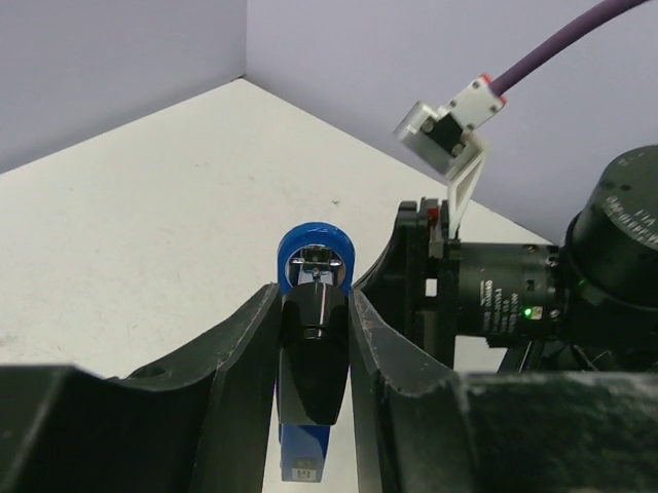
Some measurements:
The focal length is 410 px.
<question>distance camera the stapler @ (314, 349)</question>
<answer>5 inches</answer>
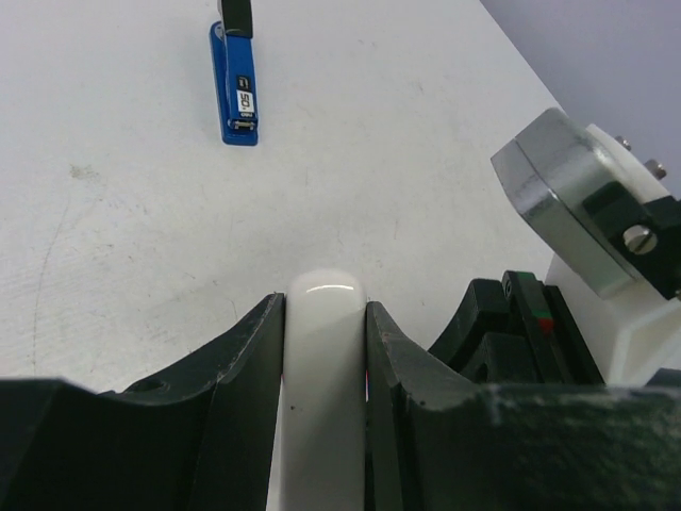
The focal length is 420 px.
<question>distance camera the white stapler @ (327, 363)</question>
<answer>5 inches</answer>
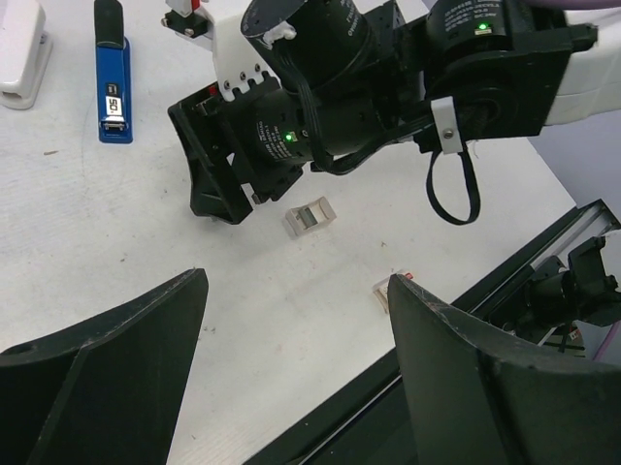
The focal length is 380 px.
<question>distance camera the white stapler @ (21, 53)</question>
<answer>14 inches</answer>
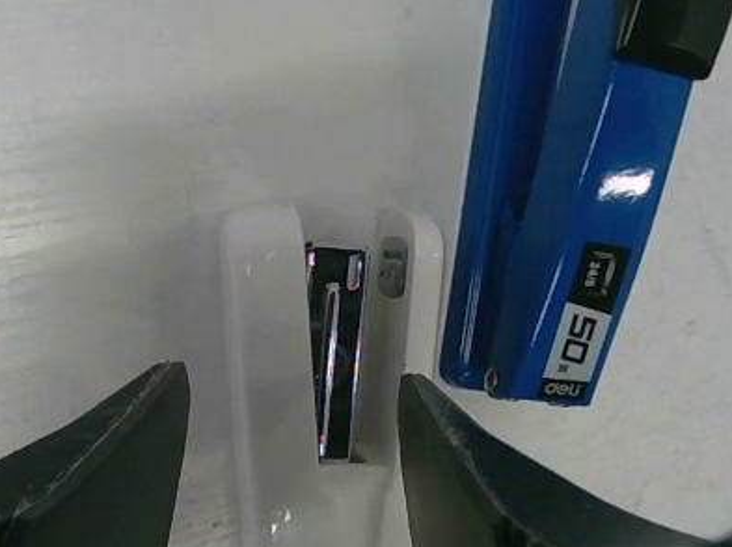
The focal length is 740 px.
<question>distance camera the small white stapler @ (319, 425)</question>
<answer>7 inches</answer>
